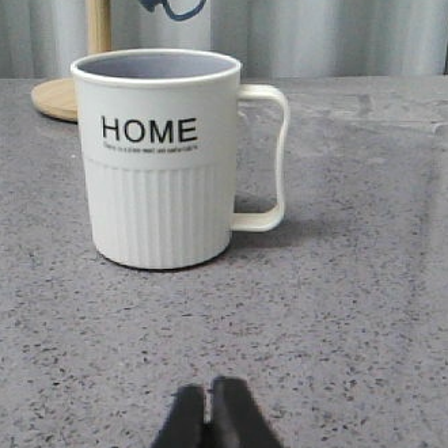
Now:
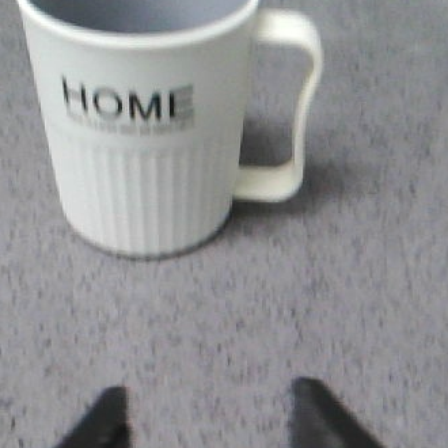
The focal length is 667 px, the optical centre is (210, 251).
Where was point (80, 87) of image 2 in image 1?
[115, 122]
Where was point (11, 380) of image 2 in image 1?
[53, 338]
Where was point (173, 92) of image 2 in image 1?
[181, 122]
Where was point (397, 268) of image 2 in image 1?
[366, 273]
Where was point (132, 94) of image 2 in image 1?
[152, 122]
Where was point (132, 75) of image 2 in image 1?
[152, 108]
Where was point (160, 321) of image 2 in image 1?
[174, 304]
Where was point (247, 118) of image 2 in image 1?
[241, 198]
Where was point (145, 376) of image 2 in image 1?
[163, 334]
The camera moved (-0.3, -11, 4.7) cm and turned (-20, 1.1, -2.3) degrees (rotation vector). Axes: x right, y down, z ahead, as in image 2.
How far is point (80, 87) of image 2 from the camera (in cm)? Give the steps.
Same point in image 1: (115, 122)
Lens distortion: small
Without the rotation = (115, 122) rotated by (20, -1.1, 2.3) degrees = (98, -155)
Disparity in y = -155 - 87 = -242 px
Pixels from centre = -155 - 251 = -406 px
Depth = (focal length * move down - pixels from centre * move ahead) / disparity = (667 * (-11) - (-406) * 4.7) / (-242) = (-7337 - (-1908.2)) / (-242) = -5428.8 / (-242) = 22.4 cm
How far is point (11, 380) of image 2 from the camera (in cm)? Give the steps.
Same point in image 1: (53, 338)
Lens distortion: small
Without the rotation = (53, 338) rotated by (20, -1.1, 2.3) degrees = (38, 95)
Disparity in y = 95 - 380 = -285 px
Pixels from centre = 95 - 251 = -156 px
Depth = (focal length * move down - pixels from centre * move ahead) / disparity = (667 * (-11) - (-156) * 4.7) / (-285) = (-7337 - (-733.2)) / (-285) = -6603.8 / (-285) = 23.2 cm
